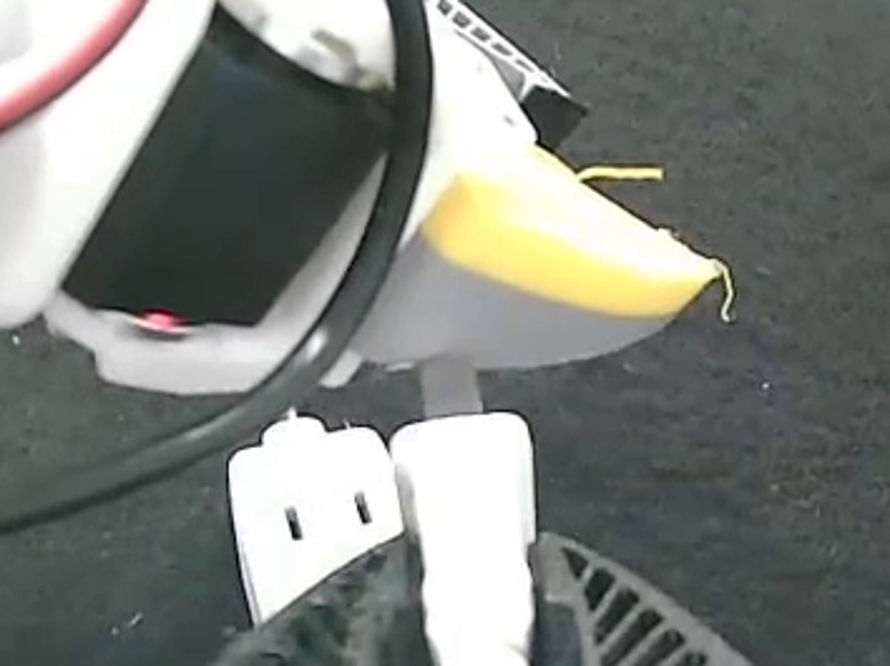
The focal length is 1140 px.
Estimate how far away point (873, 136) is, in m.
0.301
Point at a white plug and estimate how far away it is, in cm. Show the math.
Pixel: (463, 466)
Opposite edges: (425, 631), (534, 612)
Apparent size = sqrt((534 - 425)**2 + (631 - 612)**2) = 111 px
Real size ~ 1.2 cm
Depth = focal length * real size / apparent size = 1140 * 1.2 / 111 = 12.3 cm
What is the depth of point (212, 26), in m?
0.096
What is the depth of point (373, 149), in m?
0.108
